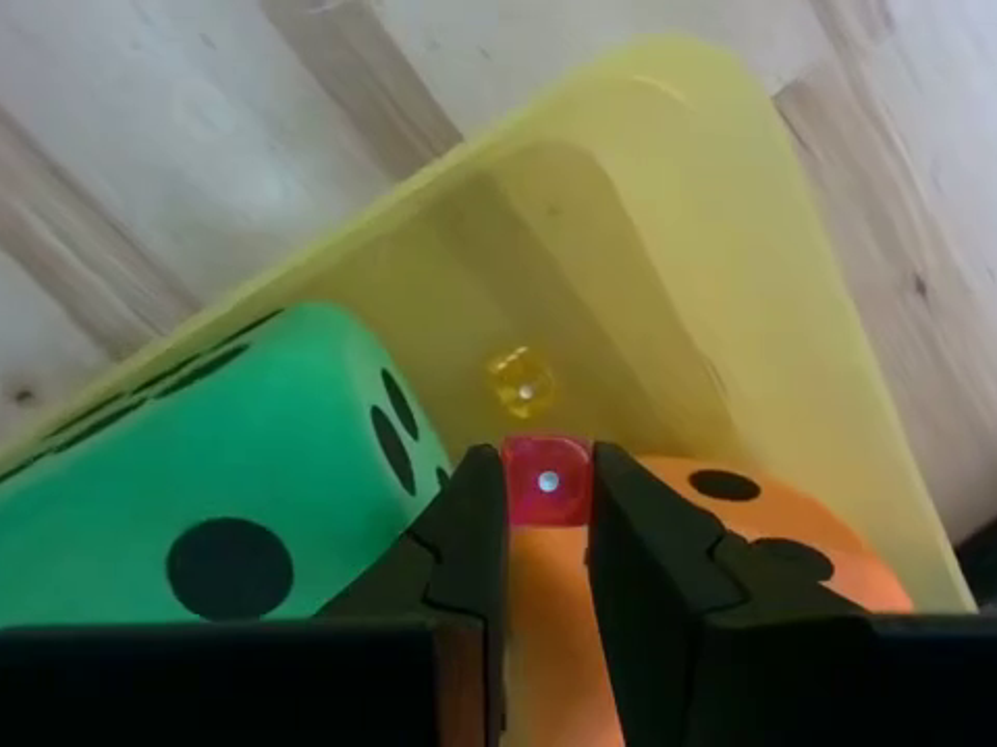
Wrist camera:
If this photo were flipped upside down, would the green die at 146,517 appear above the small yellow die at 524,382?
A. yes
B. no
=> A
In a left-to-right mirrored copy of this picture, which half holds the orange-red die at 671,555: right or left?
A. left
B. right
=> A
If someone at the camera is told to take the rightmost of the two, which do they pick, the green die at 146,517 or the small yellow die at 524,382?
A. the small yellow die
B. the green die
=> A
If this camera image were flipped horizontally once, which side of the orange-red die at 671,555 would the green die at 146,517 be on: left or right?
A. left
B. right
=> B
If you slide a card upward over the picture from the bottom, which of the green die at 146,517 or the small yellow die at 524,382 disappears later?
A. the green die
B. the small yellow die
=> B
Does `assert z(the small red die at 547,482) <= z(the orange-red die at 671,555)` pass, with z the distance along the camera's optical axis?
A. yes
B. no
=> B
